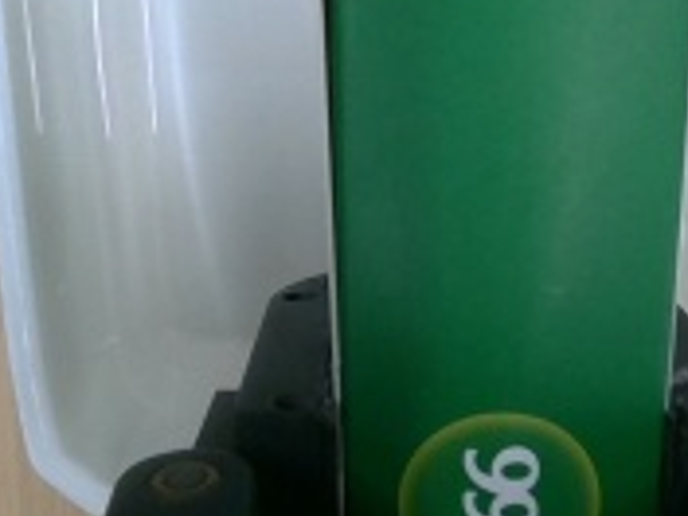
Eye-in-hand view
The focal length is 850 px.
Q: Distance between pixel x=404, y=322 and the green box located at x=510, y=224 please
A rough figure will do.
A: 12 millimeters
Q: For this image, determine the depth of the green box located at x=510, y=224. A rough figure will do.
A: 70 millimeters
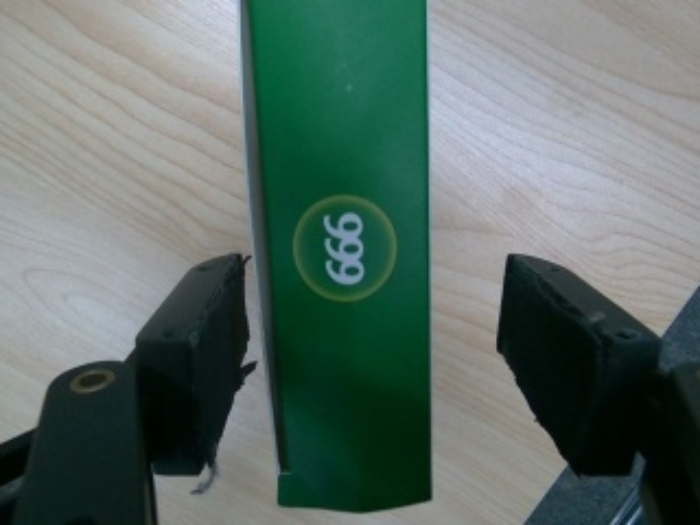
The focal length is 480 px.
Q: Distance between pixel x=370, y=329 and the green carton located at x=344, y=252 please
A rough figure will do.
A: 13 millimeters
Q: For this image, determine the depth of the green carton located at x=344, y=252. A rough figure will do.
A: 76 millimeters
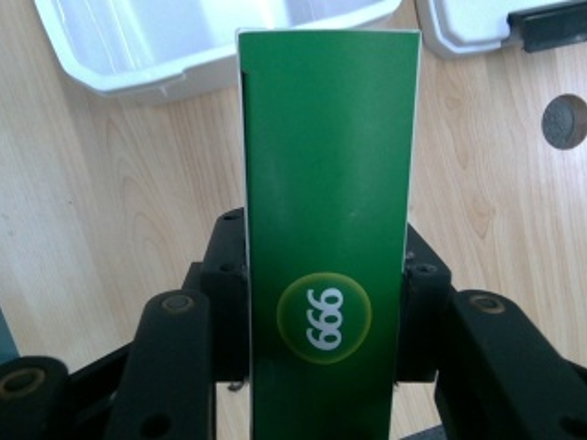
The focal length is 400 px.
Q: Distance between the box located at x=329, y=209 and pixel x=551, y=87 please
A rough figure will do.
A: 385 millimeters
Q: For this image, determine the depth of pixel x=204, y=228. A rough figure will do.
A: 326 millimeters
